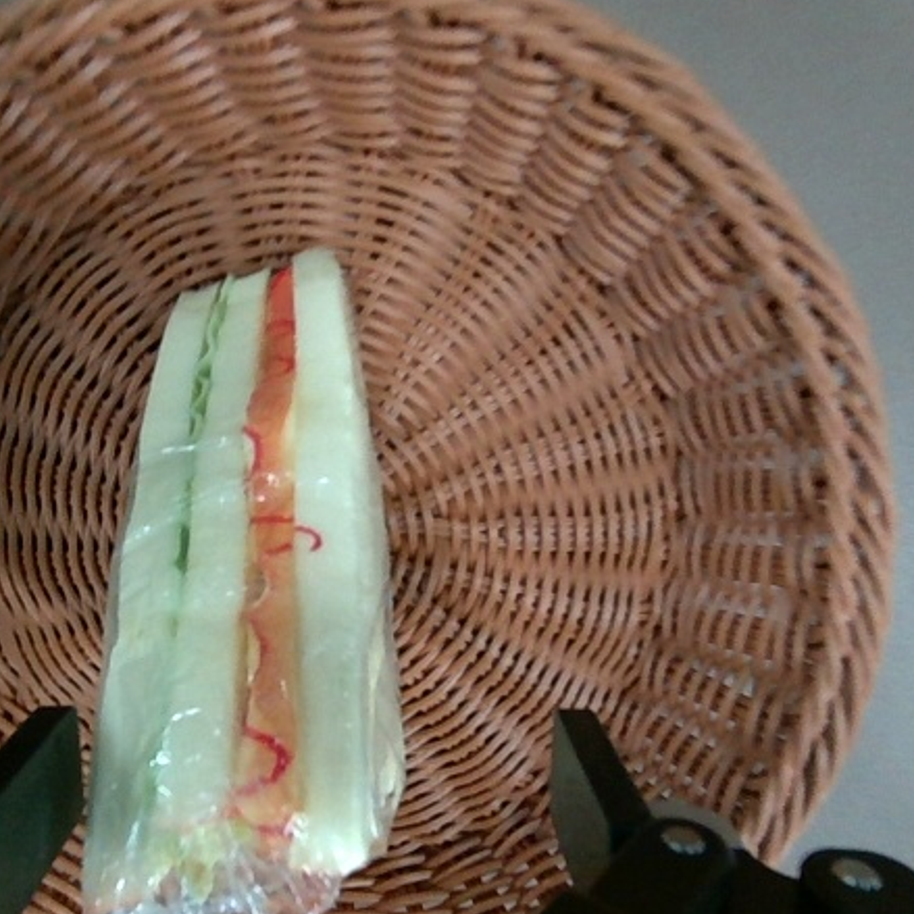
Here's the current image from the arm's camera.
(1) How much more must the gripper move forward for its fingers to be level with the basket at pixel (648, 473)? In centimetres, please.
Solution: 7.6
(2) How far is it from the fingertips to the sandwich at pixel (257, 606)? In centimetres, please.
Solution: 3.1
(3) For alignment with the basket at pixel (648, 473), is a rightward move of the end effector required? (yes/no)
Solution: Yes.
